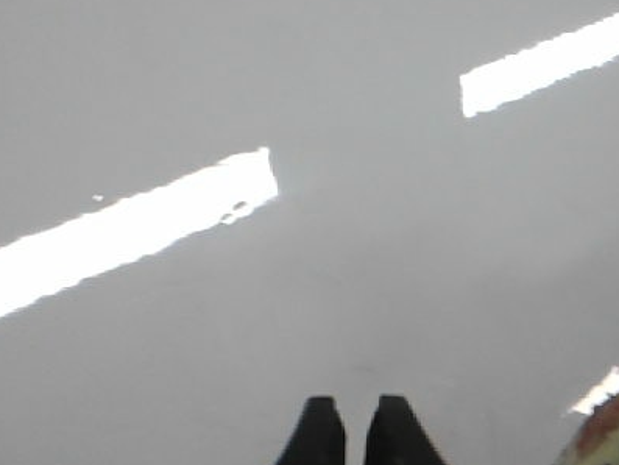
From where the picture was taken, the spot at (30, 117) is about 0.334 metres away.
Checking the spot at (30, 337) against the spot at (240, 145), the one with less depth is the spot at (30, 337).
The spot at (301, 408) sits 0.305 metres from the camera.
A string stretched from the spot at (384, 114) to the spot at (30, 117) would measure 0.175 metres.
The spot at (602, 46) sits 0.515 metres from the camera.
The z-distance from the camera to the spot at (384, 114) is 0.408 metres.
